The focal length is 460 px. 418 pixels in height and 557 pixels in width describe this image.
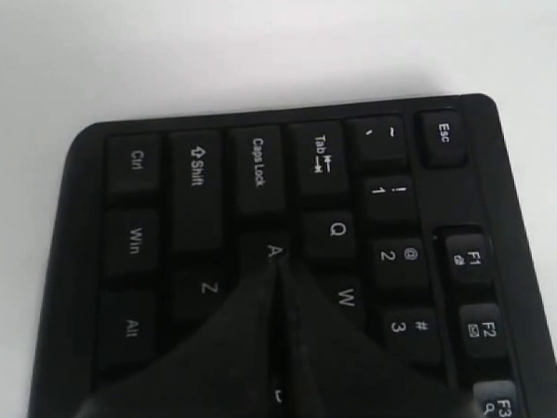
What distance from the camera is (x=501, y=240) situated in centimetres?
13.3

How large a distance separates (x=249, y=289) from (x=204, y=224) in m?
0.043

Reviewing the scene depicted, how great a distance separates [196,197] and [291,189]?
28mm

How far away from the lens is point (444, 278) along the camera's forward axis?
0.129 metres

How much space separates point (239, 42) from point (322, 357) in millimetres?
128

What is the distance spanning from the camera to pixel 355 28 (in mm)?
167

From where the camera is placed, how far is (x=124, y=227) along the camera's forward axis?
135 millimetres

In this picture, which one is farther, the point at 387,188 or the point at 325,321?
the point at 387,188

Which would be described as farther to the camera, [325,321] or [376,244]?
[376,244]

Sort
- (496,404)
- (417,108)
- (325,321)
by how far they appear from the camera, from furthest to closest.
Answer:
(417,108) > (496,404) > (325,321)

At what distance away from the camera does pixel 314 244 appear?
0.432 feet

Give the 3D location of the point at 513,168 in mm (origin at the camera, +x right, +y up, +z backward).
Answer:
(78, 13, -154)

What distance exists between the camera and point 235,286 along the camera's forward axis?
0.130 meters

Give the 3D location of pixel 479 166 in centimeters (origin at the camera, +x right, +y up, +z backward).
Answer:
(6.0, 1.3, -13.9)

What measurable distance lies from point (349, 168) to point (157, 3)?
9.9cm

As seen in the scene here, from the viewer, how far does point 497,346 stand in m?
0.124

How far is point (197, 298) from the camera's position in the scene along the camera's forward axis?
12.9cm

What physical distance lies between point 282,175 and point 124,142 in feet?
0.166

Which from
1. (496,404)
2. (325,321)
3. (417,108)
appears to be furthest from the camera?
(417,108)

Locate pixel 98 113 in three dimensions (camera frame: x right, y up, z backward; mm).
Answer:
(-63, 34, -159)

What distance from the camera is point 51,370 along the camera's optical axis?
0.129m

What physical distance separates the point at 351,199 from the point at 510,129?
6.7cm
